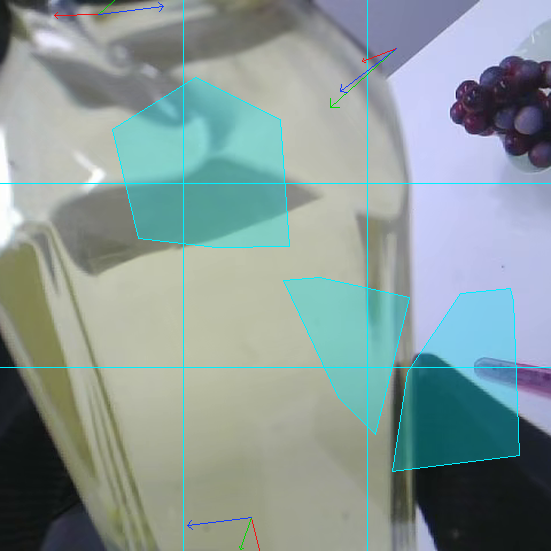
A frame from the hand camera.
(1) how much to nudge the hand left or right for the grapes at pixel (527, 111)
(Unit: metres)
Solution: Right: 0.201 m
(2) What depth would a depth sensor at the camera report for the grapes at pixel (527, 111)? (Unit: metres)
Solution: ~0.376 m
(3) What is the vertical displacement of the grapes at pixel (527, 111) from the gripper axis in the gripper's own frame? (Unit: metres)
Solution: Up: 0.003 m
